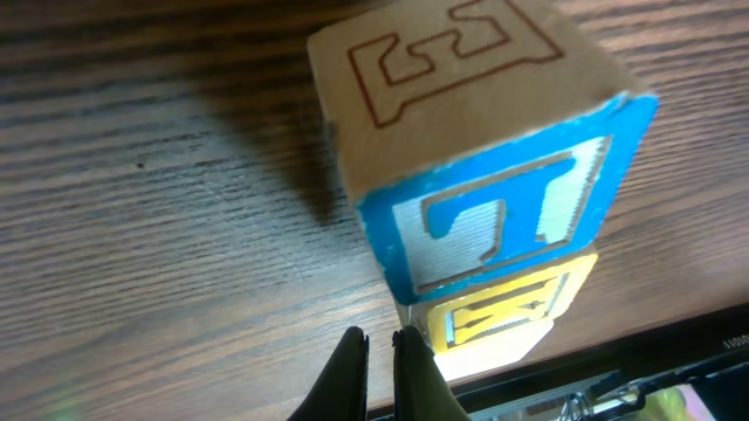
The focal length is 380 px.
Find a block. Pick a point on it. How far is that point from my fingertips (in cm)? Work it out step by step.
Where the fingertips would meet: pixel (372, 345), depth ~ 9.5 cm
Block: pixel (487, 112), depth ~ 3.7 cm
Forward = object depth - fingertip depth = 3.7 - 9.5 = -5.8 cm
Right of the fingertips ~ 1.2 cm
Down from the fingertips ~ -4.3 cm
Total distance = sqrt(forward**2 + right**2 + down**2) = sqrt((-5.8)**2 + 1.2**2 + (-4.3)**2) = 7.3 cm
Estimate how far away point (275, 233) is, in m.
0.09
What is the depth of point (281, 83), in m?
0.06
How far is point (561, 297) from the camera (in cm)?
7.4
